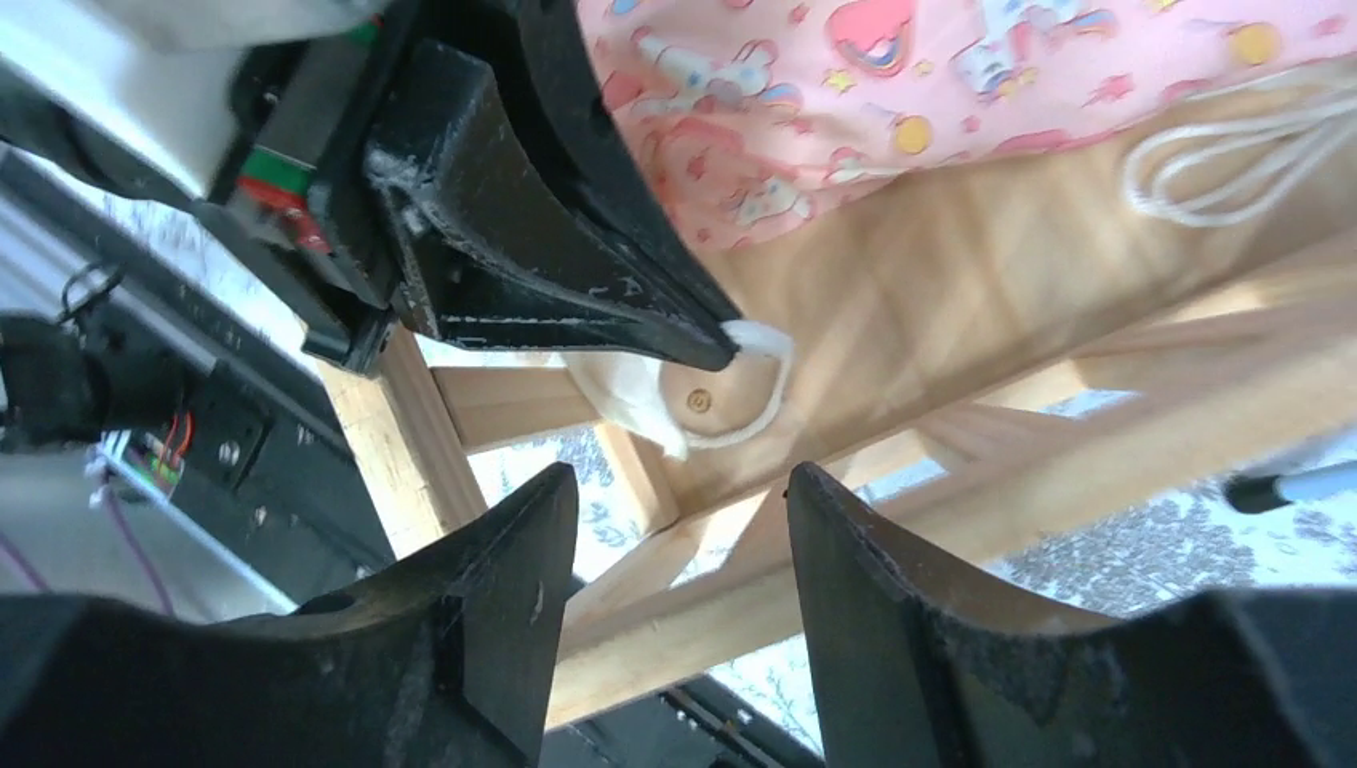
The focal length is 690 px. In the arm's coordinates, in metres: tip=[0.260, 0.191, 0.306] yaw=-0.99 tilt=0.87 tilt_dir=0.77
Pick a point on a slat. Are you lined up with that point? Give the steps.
Slat: pixel (511, 404)
Going straight down, the gripper lands at: (778, 417)
Gap right in the image: about -0.076 m
Gap up in the image: about 0.012 m
Image right, in the arm's axes = (cos(yaw), sin(yaw)) = (cos(-0.99), sin(-0.99)) = (0.549, -0.836)
Image up, in the arm's axes = (-sin(yaw), cos(yaw)) = (0.836, 0.549)
Move = gap right * image right + gap up * image up = -0.076 * (0.549, -0.836) + 0.012 * (0.836, 0.549) = (-0.032, 0.070) m
Target = tip + move = (0.260, 0.191) + (-0.032, 0.070) = (0.228, 0.261) m
Length of the move = sqrt((-0.032)^2 + 0.070^2) = 0.077 m
Lined up (within 0.02 m)? 0.077 >= 0.02, so no
